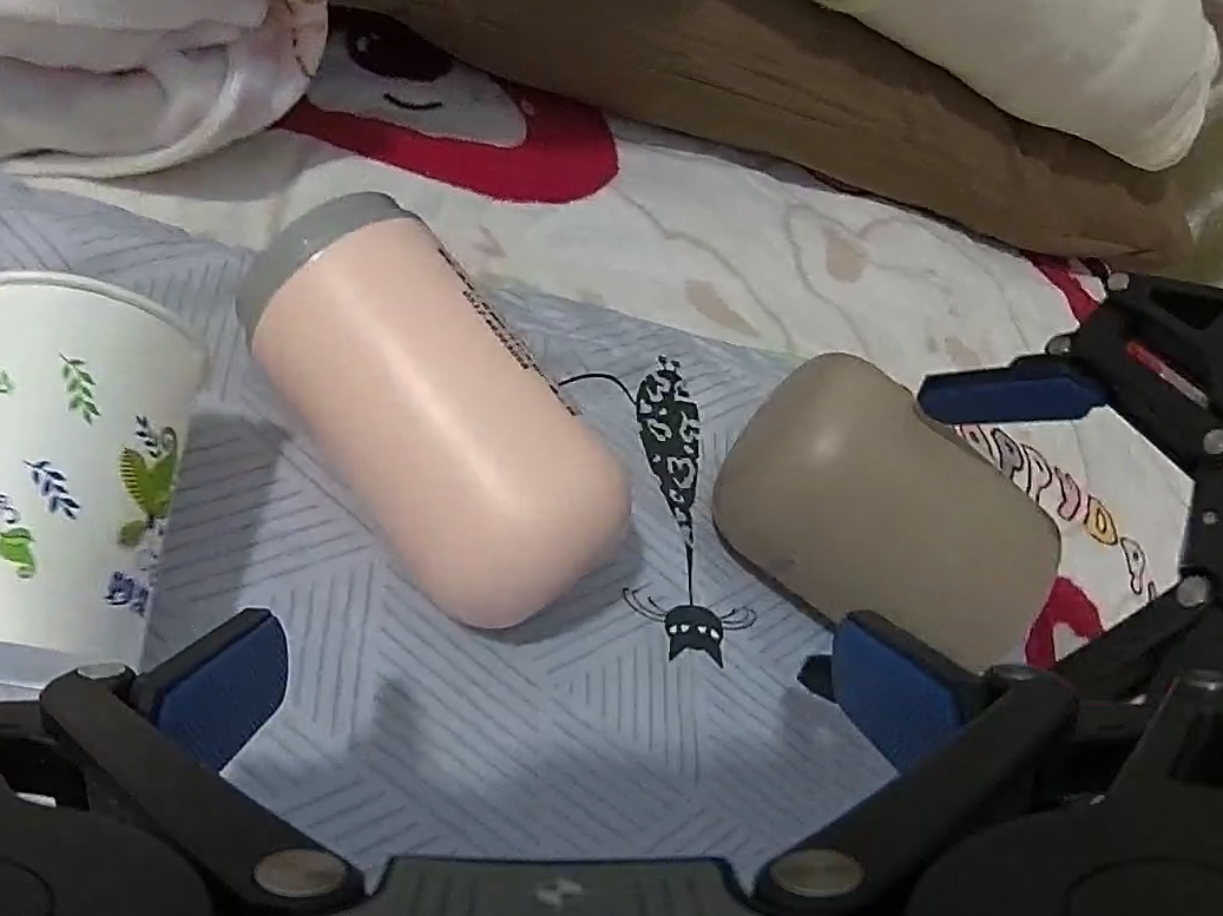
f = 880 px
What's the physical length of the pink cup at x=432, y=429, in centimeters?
12.1 centimeters
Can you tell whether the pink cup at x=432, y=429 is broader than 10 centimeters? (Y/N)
N
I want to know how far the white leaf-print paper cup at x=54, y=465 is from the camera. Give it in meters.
0.156 meters
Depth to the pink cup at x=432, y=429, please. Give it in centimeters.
21.3 centimeters
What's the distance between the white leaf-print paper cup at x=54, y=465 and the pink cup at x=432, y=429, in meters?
0.091 meters
